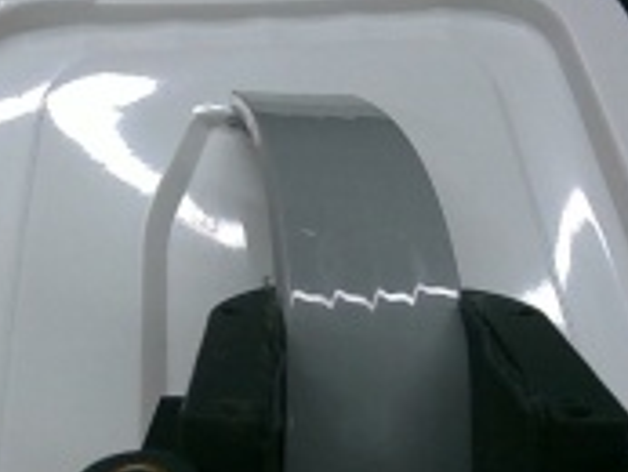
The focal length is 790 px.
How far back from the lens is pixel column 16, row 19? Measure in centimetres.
20.8 cm
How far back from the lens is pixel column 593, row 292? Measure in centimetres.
17.2 cm
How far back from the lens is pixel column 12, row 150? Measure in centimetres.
19.3 cm
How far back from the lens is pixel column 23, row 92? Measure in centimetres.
20.1 cm
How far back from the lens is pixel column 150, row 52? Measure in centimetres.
20.6 cm
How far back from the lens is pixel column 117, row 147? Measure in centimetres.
19.3 cm
